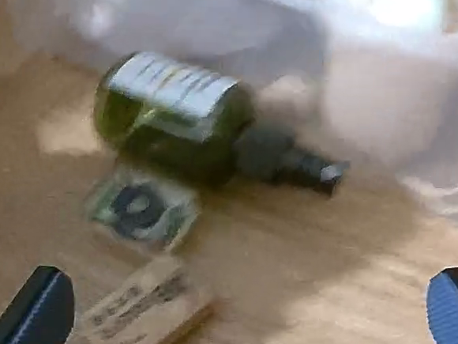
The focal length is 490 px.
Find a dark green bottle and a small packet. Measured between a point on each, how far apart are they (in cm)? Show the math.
Dark green bottle: pixel (193, 121), depth: about 16.6 cm
Small packet: pixel (141, 209), depth: about 16.7 cm
Gap across the image: about 3.6 cm
Depth gap = 16.7 - 16.6 = 0.1 cm
Straight-line distance = sqrt(gap across the image^2 + depth gap^2) = sqrt(3.6^2 + 0.1^2) = 3.6 cm
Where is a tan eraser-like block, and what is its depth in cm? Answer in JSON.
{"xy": [147, 323], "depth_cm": 13.9}
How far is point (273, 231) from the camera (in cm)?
17.8
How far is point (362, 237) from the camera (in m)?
0.177
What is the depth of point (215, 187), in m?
0.187
